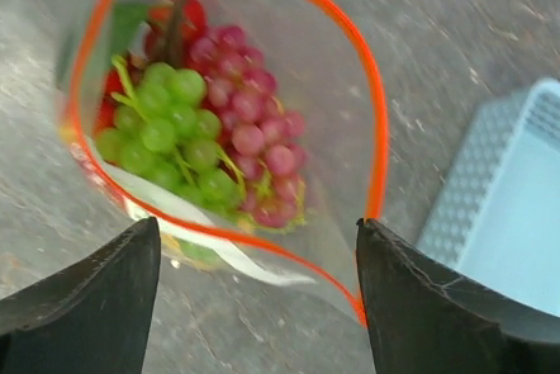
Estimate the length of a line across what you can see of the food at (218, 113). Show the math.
True size ≈ 13.3 cm
Endpoints: (113, 62), (306, 157)
Size in pixels = √((306 − 113)² + (157 − 62)²) = 215 px
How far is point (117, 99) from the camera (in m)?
0.28
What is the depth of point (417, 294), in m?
0.09
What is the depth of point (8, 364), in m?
0.06
